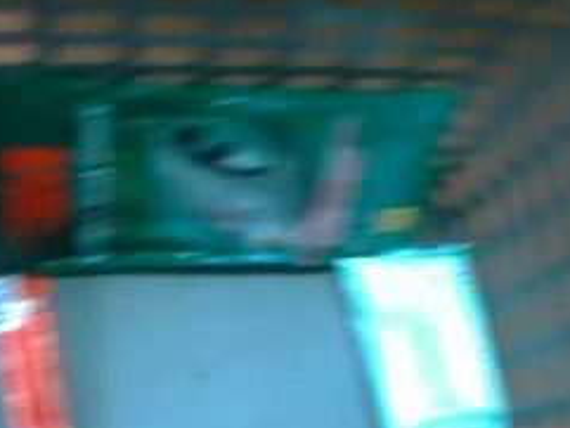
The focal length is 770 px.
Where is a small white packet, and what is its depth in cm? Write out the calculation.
Position in the image: (412, 287)
Opposite edges: (368, 363), (487, 332)
Size in pixels = sqrt((487 - 368)^2 + (363 - 332)^2) = 123 px
Actual size ≈ 7.8 cm
Distance = focal length * actual size / size in pixels = 770 * 7.8 / 123 = 48.8 cm
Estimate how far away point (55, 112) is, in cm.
35.8
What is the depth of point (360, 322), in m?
0.484
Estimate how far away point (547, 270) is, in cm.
43.2
